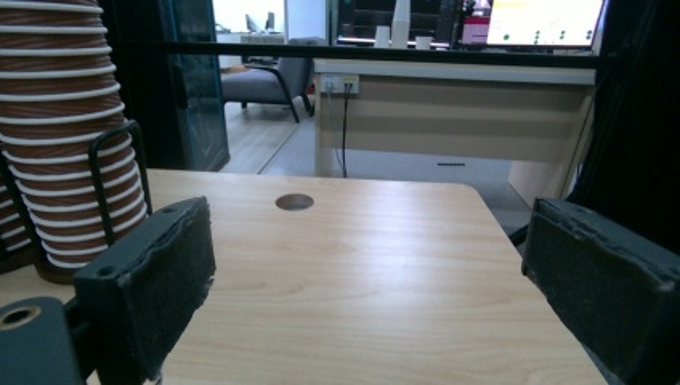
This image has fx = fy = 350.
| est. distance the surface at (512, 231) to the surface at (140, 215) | 1.72 m. |
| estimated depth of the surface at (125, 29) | 1.39 m. |
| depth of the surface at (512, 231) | 1.69 m. |
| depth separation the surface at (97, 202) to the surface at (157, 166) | 1.26 m. |
